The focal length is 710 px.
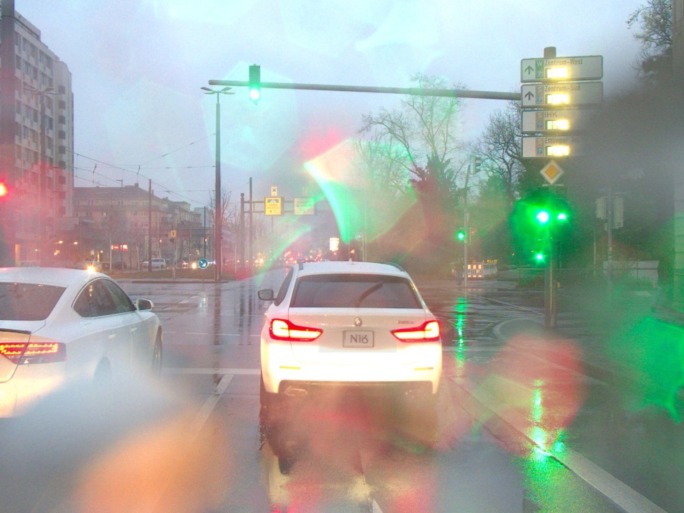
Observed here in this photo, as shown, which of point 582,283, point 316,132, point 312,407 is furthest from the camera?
point 316,132

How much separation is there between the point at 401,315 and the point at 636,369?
15.4ft

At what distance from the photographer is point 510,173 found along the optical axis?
16667mm

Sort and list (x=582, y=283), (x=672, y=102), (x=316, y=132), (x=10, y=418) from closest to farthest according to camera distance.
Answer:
(x=10, y=418) < (x=672, y=102) < (x=582, y=283) < (x=316, y=132)

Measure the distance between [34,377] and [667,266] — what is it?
1831 cm

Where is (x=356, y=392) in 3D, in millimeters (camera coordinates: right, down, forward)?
(130, 1156, 6366)

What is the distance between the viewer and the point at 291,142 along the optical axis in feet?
225

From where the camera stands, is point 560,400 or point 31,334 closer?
point 31,334

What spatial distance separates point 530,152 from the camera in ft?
54.0

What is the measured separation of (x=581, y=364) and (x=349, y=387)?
223 inches

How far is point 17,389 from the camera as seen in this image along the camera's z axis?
500 centimetres

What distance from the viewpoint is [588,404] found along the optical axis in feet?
25.7

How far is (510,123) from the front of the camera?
1656 centimetres

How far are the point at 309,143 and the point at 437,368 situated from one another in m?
63.5

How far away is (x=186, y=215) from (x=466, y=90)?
30.2 meters

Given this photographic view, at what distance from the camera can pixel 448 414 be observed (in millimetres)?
6401

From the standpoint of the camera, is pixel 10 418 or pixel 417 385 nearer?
pixel 10 418

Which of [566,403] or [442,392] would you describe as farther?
[566,403]

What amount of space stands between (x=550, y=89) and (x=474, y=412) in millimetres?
11775

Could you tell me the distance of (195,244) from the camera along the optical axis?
48600 millimetres

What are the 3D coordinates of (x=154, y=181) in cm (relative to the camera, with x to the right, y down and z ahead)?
(-1264, -479, 4765)

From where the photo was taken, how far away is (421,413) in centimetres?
642

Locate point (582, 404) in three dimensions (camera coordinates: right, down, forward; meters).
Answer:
(2.63, 1.54, 7.88)
